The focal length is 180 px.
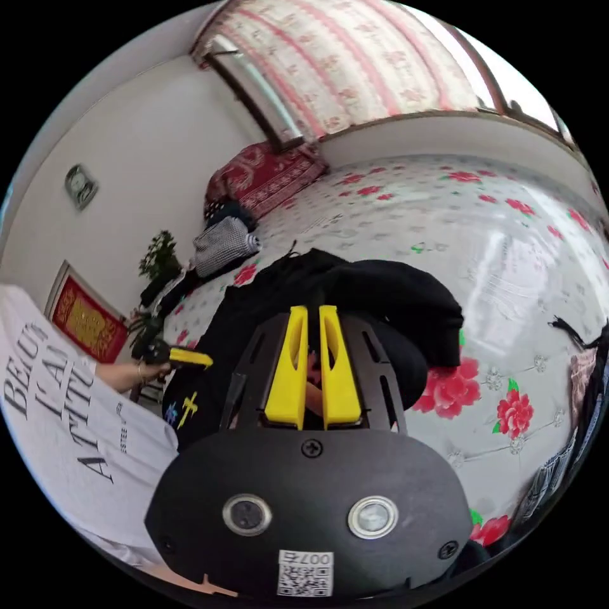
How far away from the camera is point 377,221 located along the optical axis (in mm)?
600

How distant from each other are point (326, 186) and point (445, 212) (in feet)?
3.322

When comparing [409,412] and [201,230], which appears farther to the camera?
[201,230]

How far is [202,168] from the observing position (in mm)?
1311

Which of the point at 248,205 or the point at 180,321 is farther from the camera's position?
the point at 248,205

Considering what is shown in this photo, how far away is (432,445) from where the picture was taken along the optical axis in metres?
0.183

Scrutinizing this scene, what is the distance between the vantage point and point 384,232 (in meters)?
0.541

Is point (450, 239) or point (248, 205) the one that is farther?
point (248, 205)

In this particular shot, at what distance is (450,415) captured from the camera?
0.642 feet

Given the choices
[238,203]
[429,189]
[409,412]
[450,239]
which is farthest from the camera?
[238,203]

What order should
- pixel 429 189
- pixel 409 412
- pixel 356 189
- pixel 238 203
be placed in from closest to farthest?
1. pixel 409 412
2. pixel 429 189
3. pixel 356 189
4. pixel 238 203

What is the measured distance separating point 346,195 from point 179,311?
130.5 centimetres

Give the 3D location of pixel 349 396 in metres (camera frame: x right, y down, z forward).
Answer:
(0.017, 0.034, 0.064)

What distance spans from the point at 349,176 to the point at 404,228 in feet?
3.231

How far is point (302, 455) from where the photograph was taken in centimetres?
4.2

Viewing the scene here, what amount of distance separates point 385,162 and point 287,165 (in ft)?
2.821

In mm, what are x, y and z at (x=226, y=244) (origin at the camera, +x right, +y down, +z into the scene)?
(-416, -347, 852)

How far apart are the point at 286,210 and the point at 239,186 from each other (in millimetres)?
490

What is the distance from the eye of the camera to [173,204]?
1322 mm

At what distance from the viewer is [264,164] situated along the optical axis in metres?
1.230

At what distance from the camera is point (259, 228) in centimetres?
126.4

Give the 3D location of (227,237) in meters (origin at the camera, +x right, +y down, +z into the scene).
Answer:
(-0.423, -0.394, 0.866)
